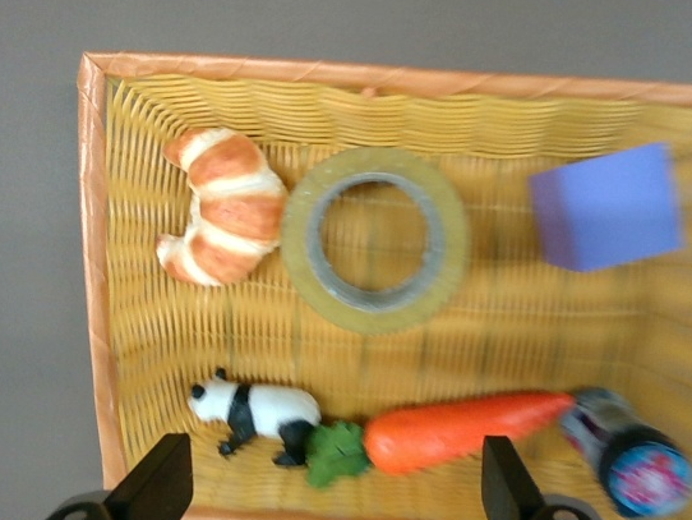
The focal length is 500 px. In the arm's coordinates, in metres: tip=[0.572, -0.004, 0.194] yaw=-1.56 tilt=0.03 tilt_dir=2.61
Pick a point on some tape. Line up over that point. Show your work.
Tape: at (356, 309)
Where the gripper would land: (358, 334)
Offset right in the picture ≈ 0.001 m
Offset up in the picture ≈ 0.026 m
Picture right, in the arm's axes = (cos(yaw), sin(yaw)) = (cos(-1.56), sin(-1.56)) = (0.011, -1.000)
Picture up, in the arm's axes = (-sin(yaw), cos(yaw)) = (1.000, 0.011)
Move = offset right × picture right + offset up × picture up = 0.001 × (0.011, -1.000) + 0.026 × (1.000, 0.011) = (0.026, -0.001) m
New position = tip + move = (0.572, -0.004) + (0.026, -0.001) = (0.598, -0.005) m
Length of the move = √(0.026² + (-0.001)²) = 0.026 m
Lined up before moving (within 0.02 m)? 0.026 ≥ 0.02, so no
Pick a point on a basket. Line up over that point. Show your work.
Basket: at (668, 330)
Where the gripper would land: (358, 334)
Offset right in the picture ≈ 0.209 m
Offset up in the picture ≈ 0.003 m
Picture right, in the arm's axes = (cos(yaw), sin(yaw)) = (cos(-1.56), sin(-1.56)) = (0.011, -1.000)
Picture up, in the arm's axes = (-sin(yaw), cos(yaw)) = (1.000, 0.011)
Move = offset right × picture right + offset up × picture up = 0.209 × (0.011, -1.000) + 0.003 × (1.000, 0.011) = (0.005, -0.209) m
New position = tip + move = (0.572, -0.004) + (0.005, -0.209) = (0.577, -0.213) m
Length of the move = √(0.005² + (-0.209)²) = 0.209 m
Lined up before moving (within 0.02 m)? 0.209 ≥ 0.02, so no
